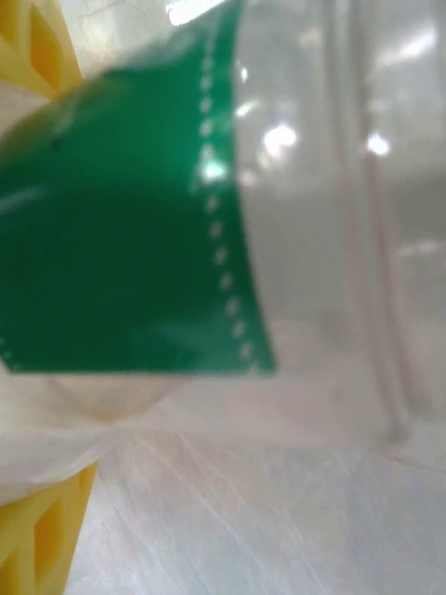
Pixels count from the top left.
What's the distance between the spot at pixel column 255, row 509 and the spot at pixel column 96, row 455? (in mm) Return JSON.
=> {"estimate_mm": 39}
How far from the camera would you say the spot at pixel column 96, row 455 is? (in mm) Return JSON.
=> {"estimate_mm": 84}
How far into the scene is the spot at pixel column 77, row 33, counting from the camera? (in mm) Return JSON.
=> {"estimate_mm": 82}
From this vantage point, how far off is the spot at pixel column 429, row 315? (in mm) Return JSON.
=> {"estimate_mm": 61}
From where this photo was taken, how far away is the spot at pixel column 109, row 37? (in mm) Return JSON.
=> {"estimate_mm": 78}
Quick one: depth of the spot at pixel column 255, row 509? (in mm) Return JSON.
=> {"estimate_mm": 85}
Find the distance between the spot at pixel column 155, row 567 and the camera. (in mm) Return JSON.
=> {"estimate_mm": 112}
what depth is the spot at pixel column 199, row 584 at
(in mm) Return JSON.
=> {"estimate_mm": 102}
